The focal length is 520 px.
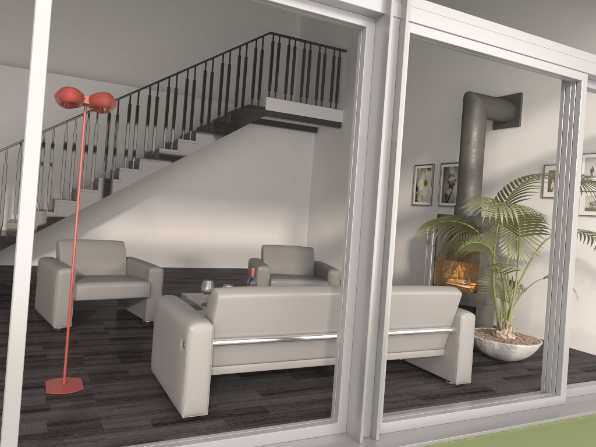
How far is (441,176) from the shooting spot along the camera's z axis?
6.89 meters

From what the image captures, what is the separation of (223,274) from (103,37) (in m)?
4.80

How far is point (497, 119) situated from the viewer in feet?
19.2

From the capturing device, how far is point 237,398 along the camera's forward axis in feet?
10.3

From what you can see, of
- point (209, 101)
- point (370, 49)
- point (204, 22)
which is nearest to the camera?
point (370, 49)

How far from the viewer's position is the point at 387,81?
104 inches

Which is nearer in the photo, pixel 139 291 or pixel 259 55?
pixel 139 291

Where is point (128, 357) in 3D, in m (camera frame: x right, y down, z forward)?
(-1.25, 1.13, 3.80)

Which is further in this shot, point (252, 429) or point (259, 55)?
point (259, 55)

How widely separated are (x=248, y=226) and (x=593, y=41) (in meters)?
6.24

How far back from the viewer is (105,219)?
8.44m

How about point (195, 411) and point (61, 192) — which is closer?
point (195, 411)

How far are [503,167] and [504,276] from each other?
1.99 meters

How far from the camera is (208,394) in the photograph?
2792 millimetres

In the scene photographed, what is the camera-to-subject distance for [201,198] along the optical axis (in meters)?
9.17

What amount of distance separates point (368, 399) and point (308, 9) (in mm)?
2016

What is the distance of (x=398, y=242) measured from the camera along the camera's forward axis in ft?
25.0

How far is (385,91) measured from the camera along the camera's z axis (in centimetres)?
263

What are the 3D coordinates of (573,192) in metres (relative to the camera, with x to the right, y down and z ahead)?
(1.82, -0.07, 3.42)

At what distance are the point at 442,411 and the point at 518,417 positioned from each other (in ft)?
1.72

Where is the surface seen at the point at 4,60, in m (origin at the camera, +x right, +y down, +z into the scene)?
(-4.90, -2.38, 8.60)

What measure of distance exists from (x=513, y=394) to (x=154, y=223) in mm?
6647

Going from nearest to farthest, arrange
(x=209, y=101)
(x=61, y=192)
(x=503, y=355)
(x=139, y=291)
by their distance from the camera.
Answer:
(x=503, y=355), (x=139, y=291), (x=61, y=192), (x=209, y=101)
